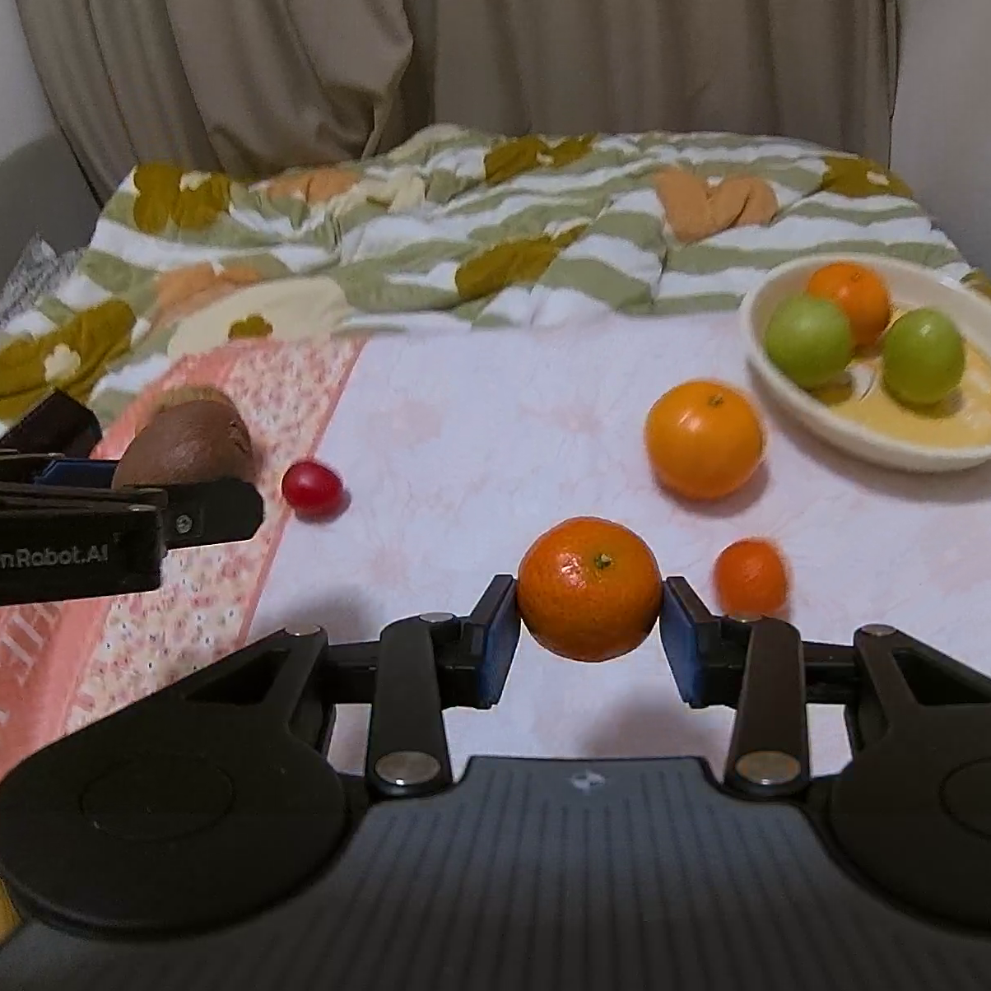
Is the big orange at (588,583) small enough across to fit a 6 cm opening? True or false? True.
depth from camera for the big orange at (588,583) 12.7 cm.
